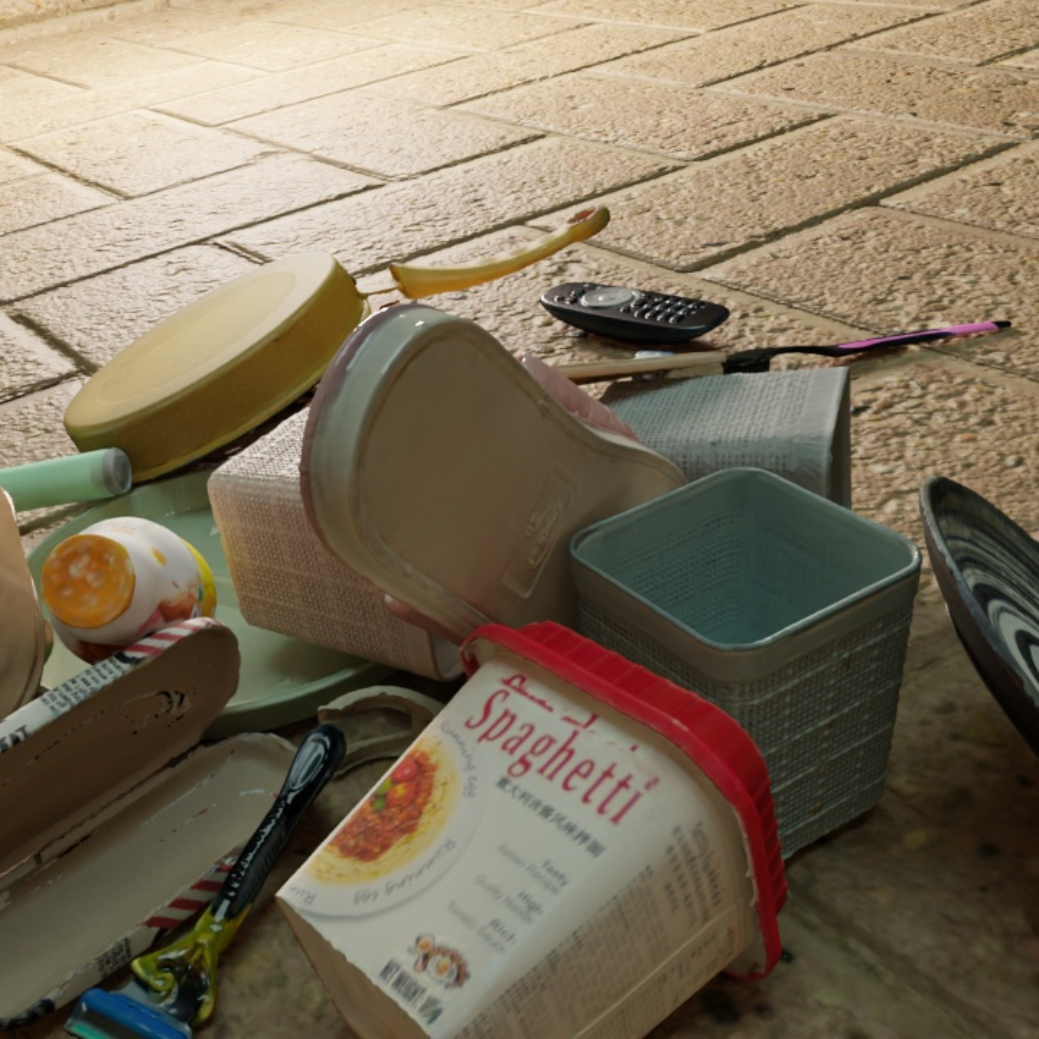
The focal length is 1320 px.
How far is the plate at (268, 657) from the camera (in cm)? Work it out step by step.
Edges: (71, 519), (271, 731)
Actual size across the view ≈ 14.3 cm
Size in pixels = √((271 - 71)² + (731 - 519)²) = 291 px
Depth = focal length · actual size / size in pixels = 1320 · 14.3 / 291 = 64.9 cm
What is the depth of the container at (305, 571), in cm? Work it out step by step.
Edges: (280, 422), (445, 682)
Actual size across the view ≈ 13.2 cm
Size in pixels = √((445 - 280)² + (682 - 422)²) = 308 px
Depth = focal length · actual size / size in pixels = 1320 · 13.2 / 308 = 56.6 cm
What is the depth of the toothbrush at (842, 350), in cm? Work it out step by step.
Edges: (721, 362), (1009, 328)
Actual size across the view ≈ 17.7 cm
Size in pixels = √((1009 - 721)² + (362 - 328)²) = 290 px
Depth = focal length · actual size / size in pixels = 1320 · 17.7 / 290 = 80.6 cm
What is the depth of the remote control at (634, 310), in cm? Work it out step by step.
Edges: (540, 298), (721, 324)
Actual size across the view ≈ 12.1 cm
Size in pixels = √((721 - 540)² + (324 - 298)²) = 183 px
Depth = focal length · actual size / size in pixels = 1320 · 12.1 / 183 = 87.3 cm
